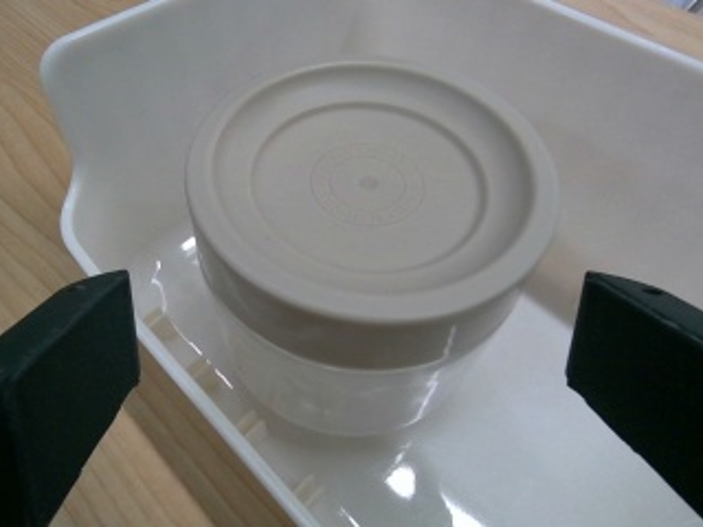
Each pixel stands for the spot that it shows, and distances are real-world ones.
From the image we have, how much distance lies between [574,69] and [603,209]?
47mm

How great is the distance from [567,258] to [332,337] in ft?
0.42

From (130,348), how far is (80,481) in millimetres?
91

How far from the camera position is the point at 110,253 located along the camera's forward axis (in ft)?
0.54

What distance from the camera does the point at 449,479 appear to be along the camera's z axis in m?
0.15

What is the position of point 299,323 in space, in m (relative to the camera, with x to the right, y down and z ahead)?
(-0.010, 0.011, 0.086)

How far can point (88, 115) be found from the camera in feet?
0.44

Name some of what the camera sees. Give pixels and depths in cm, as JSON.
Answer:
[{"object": "tray wall", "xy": [635, 121], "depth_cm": 14.6}, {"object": "jar", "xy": [372, 187], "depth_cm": 10.6}]

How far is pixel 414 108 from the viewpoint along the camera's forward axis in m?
0.12

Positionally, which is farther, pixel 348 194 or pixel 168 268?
pixel 168 268

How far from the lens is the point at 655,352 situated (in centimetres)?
7.7

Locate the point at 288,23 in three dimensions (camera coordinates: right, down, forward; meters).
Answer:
(-0.023, -0.089, 0.174)

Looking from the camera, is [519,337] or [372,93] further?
[519,337]

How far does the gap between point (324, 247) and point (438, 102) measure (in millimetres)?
51

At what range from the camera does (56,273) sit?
185 millimetres

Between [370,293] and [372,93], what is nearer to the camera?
[370,293]

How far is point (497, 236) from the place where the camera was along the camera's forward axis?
97 mm

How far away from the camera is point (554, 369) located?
176 mm
